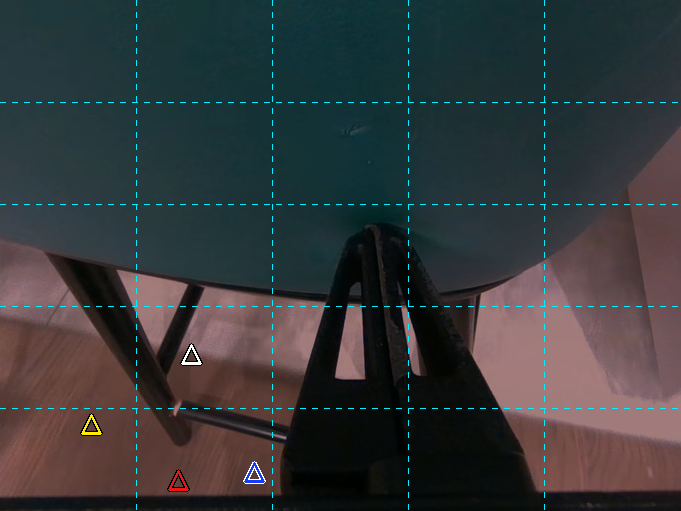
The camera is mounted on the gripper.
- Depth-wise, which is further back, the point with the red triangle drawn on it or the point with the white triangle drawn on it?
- Comparing the point with the white triangle drawn on it and the point with the red triangle drawn on it, the more distant object is the point with the white triangle drawn on it.
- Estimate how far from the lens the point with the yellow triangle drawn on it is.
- The estimated depth of the point with the yellow triangle drawn on it from the camera is 28 in.
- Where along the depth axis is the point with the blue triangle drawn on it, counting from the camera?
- The point with the blue triangle drawn on it sits 26 in from the camera.
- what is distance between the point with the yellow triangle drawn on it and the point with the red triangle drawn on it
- The point with the yellow triangle drawn on it and the point with the red triangle drawn on it are 7 in apart.
